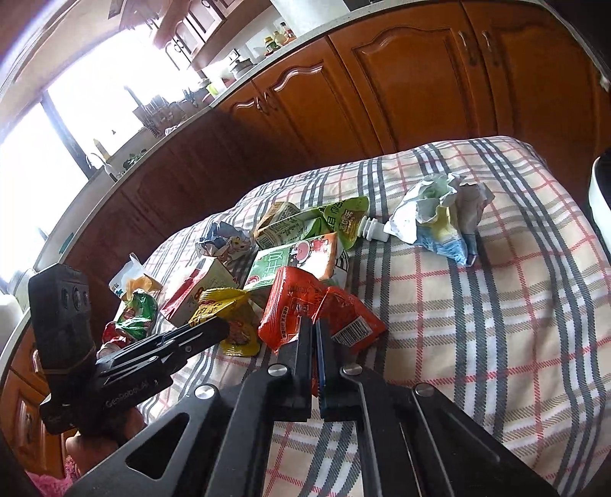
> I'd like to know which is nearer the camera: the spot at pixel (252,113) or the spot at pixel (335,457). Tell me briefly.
It's the spot at pixel (335,457).
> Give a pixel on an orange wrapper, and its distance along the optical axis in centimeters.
(302,302), 14.0 centimetres
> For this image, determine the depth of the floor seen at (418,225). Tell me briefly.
No floor in view, so I can't say.
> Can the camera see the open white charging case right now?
No.
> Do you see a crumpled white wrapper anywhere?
Yes.
